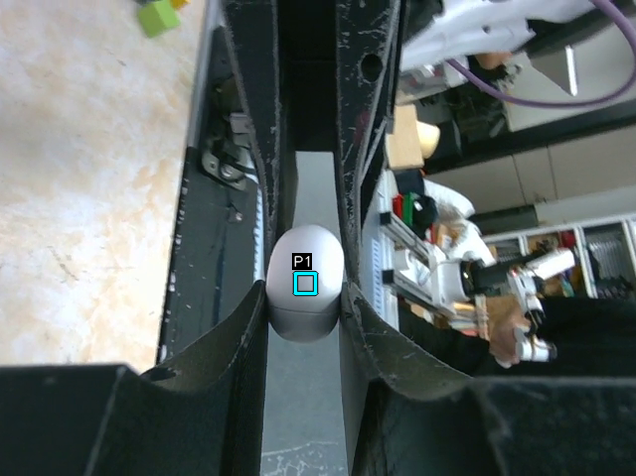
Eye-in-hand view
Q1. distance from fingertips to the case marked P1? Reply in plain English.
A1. The Euclidean distance from the gripper fingertips to the case marked P1 is 2.5 cm.

